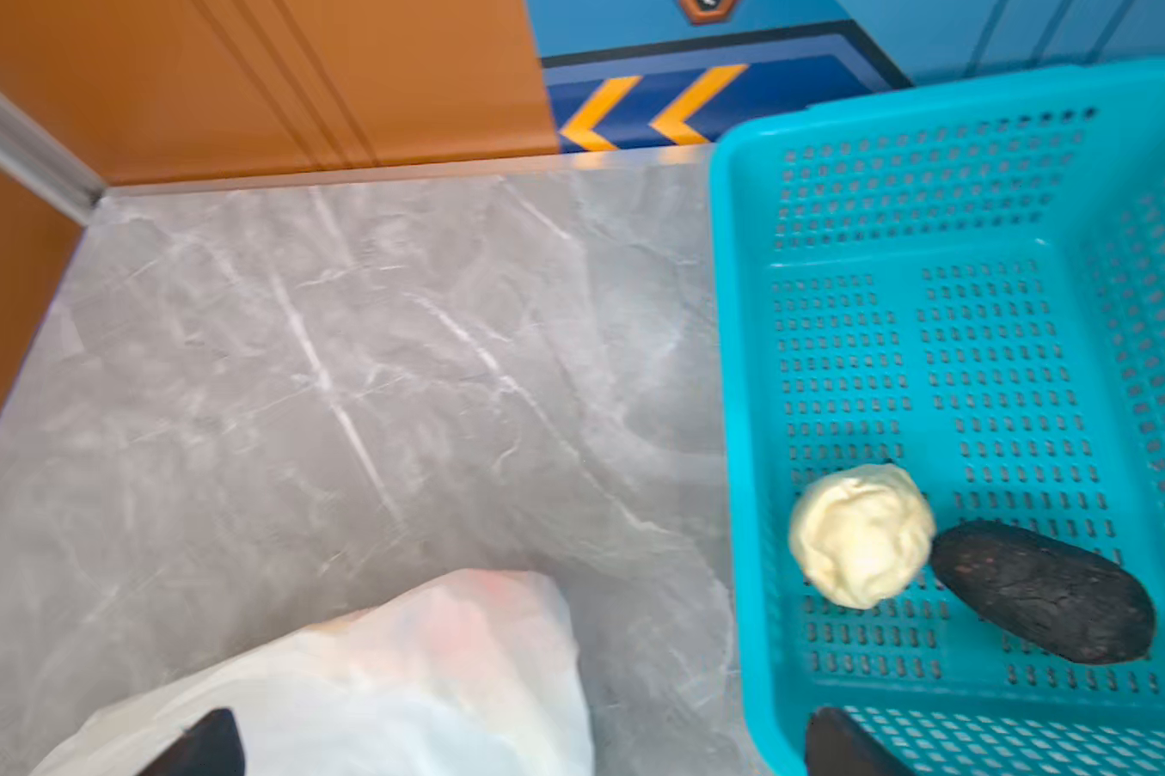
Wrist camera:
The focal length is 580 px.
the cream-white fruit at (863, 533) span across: 2.9 inches.
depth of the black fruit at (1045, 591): 11.4 inches.
